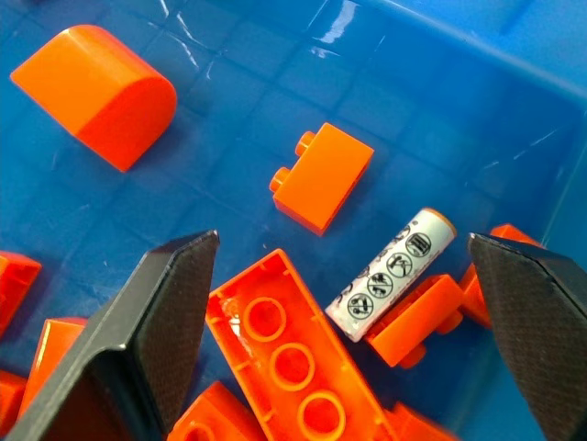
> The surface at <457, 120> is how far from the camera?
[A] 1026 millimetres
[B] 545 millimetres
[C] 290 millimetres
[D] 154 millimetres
[D]
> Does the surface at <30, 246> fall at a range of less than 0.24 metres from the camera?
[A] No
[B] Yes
[B]
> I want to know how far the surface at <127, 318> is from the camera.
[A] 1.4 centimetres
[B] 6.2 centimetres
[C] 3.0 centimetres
[B]
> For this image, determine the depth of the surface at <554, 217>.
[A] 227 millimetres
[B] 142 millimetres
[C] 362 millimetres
[B]
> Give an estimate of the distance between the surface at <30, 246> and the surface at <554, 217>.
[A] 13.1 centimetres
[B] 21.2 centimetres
[B]
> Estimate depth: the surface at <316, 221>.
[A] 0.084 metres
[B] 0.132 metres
[B]
